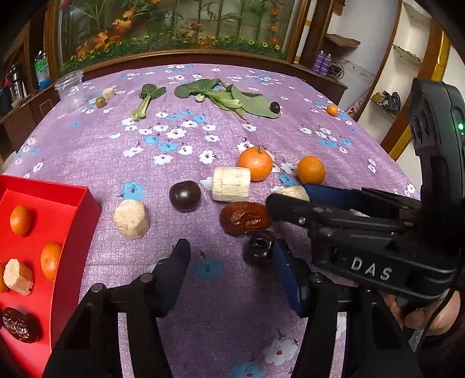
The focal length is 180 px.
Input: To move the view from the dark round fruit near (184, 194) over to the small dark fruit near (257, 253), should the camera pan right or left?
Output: Right.
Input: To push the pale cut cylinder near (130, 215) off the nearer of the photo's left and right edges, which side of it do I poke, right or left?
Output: Right.
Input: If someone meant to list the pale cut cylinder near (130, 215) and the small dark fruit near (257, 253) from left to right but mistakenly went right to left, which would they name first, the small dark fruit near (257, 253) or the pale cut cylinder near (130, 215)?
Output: The small dark fruit.
